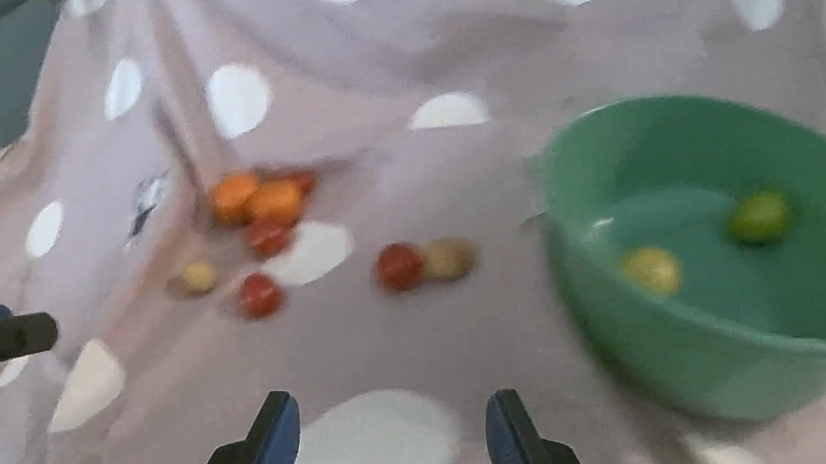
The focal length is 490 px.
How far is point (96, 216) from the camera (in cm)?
42.5
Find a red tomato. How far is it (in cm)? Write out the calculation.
Position in the image: (401, 264)
Endpoints: (374, 268), (423, 268)
Apparent span = 423 - 374 = 49 px
True span: about 2.9 cm
Distance = focal length * true span / apparent span = 490 * 2.9 / 49 = 29.0 cm
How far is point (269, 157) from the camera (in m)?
0.401
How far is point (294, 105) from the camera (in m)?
0.413
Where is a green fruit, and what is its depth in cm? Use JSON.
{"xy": [760, 218], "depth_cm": 23.1}
